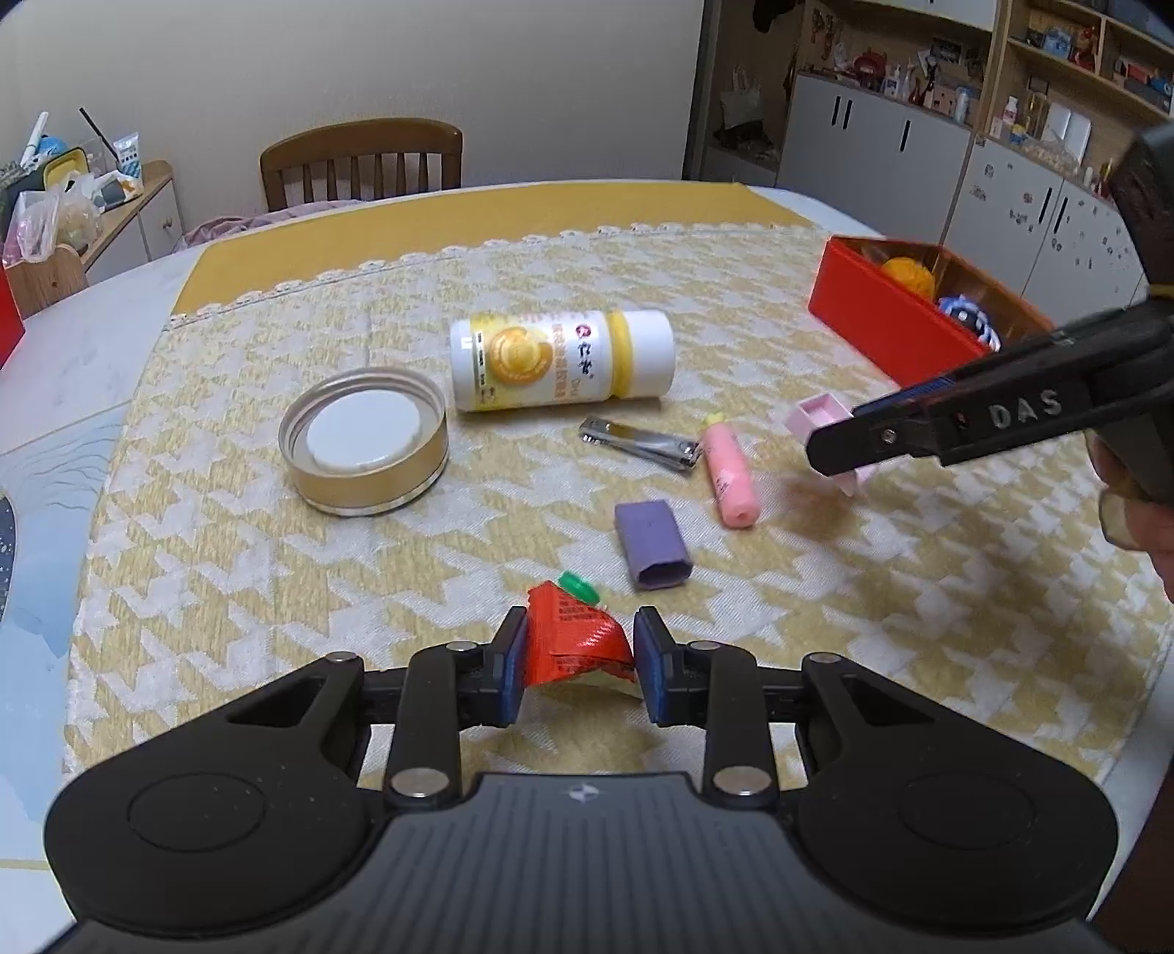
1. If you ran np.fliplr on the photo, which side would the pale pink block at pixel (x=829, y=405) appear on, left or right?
left
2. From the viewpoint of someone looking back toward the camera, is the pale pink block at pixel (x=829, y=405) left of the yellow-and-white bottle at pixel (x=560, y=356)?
yes
